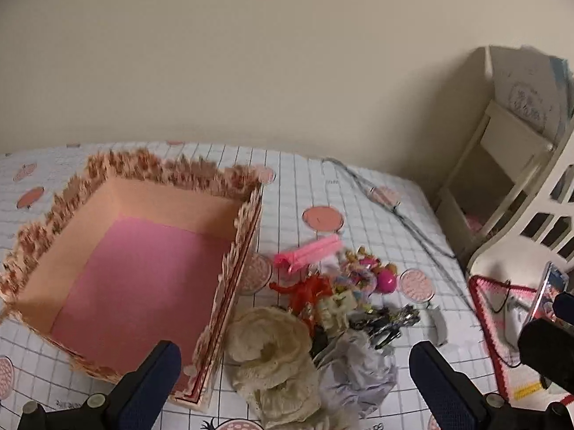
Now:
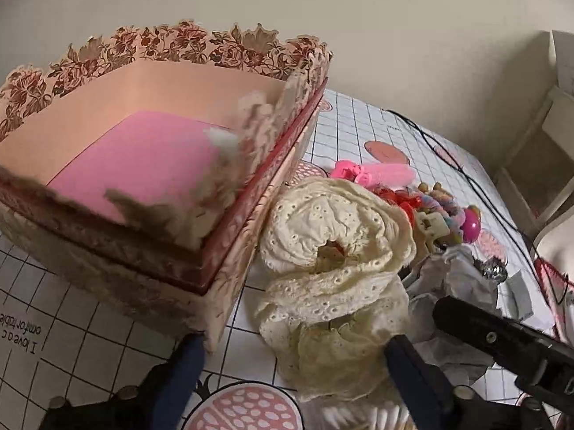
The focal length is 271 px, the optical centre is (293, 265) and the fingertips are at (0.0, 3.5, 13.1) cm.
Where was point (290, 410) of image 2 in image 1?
out of view
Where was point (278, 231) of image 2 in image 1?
[235, 345]
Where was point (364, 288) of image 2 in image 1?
[283, 370]
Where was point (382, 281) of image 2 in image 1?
[295, 364]
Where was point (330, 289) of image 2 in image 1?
[268, 373]
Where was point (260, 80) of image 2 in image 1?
[210, 199]
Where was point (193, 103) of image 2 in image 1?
[162, 212]
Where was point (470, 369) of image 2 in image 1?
[363, 405]
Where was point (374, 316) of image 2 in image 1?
[292, 382]
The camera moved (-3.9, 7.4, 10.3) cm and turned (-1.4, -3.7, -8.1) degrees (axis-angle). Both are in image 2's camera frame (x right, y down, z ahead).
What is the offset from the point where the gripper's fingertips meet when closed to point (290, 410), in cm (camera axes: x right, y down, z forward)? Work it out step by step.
Match in image 1: out of view, so can't triangulate
Depth by eye ≈ 13.3 cm
Right of the camera ≈ -0.2 cm
Down from the camera ≈ 7.9 cm
From the fingertips = (right, down, depth) - fingertips = (-0.2, 7.9, 13.3) - (0.0, 3.5, 13.1) = (-0.2, 4.4, 0.2) cm
Between the fingers? no
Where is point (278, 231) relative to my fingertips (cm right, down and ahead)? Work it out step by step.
Match in image 1: (235, 345)
Lens distortion: small
With the camera's turn undone = (235, 345) rotated by (1.4, 3.7, 8.1) degrees = (243, 329)
Disparity in y = 329 - 231 = 98 px
Pixels from centre = 329 - 265 = 64 px
Depth = (focal length · move down - pixels from centre · move ahead) / disparity = (271 · 7.4 - 64 · 10.3) / 98 = (2005.4 - 659.2) / 98 = 1346.2 / 98 = 13.7 cm
Right of the camera = (x - centre x) · depth / focal length = (278 - 293) · 13.7 / 271 = -0.8 cm
Down from the camera = (y - centre y) · depth / focal length = (231 - 265) · 13.7 / 271 = -1.7 cm
From the fingertips = (right, down, depth) - fingertips = (-0.8, -1.7, 13.7) - (0.0, 3.5, 13.1) = (-0.8, -5.2, 0.6) cm
Between the fingers? no
